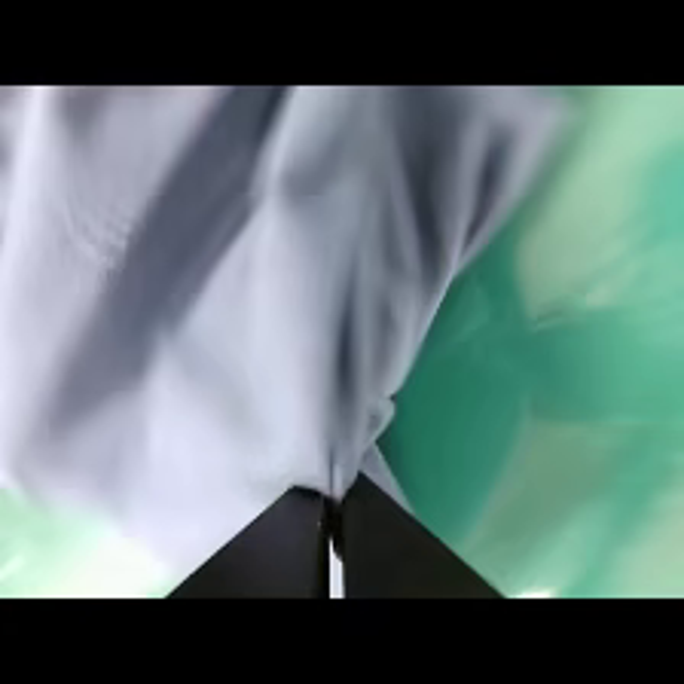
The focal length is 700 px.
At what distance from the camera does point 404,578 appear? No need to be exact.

Around 11 cm

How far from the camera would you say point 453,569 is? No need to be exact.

Around 11 cm

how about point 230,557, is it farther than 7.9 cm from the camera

Yes

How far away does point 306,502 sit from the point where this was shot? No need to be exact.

Around 14 cm

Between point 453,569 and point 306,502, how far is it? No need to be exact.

Around 4 cm

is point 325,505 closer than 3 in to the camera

No

